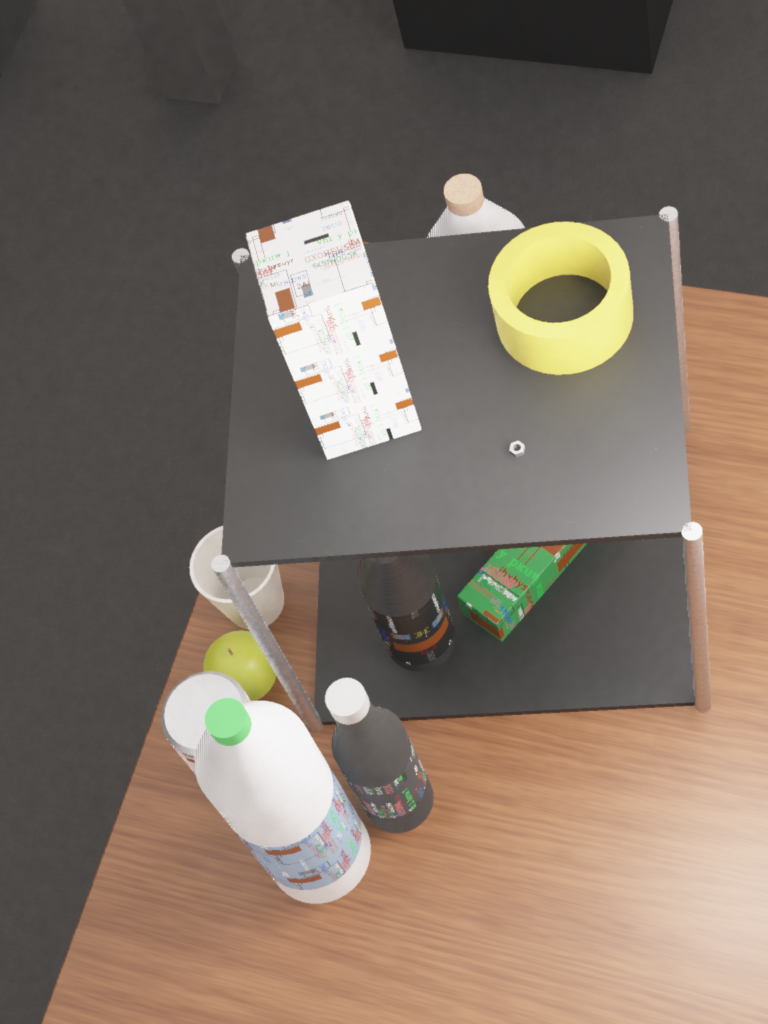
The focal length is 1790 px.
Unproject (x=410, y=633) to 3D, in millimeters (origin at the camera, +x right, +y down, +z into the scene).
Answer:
(22, 101, 1495)

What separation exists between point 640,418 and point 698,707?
329mm

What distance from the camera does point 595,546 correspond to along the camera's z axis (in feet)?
5.22

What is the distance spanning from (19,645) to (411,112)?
40.05 inches

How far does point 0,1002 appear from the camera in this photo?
2.22 m

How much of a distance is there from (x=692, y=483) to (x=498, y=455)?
1.240ft

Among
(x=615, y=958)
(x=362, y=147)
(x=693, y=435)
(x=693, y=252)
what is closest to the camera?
(x=615, y=958)

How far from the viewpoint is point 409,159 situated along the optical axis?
107.43 inches

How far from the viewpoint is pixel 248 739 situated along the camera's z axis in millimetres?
1253

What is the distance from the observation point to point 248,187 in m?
2.76

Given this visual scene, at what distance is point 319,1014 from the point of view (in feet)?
4.75

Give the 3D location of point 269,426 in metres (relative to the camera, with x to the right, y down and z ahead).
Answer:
(-0.085, -0.064, 1.336)

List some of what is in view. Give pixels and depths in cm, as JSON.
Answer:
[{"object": "bottle", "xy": [378, 759], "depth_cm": 137.6}, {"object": "box", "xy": [333, 329], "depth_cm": 117.9}]

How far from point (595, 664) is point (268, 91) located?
1573 mm

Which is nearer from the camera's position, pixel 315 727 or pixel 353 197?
pixel 315 727

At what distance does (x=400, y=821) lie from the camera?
4.865 feet

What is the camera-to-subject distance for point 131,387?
262.3 centimetres

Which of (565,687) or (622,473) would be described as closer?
(622,473)
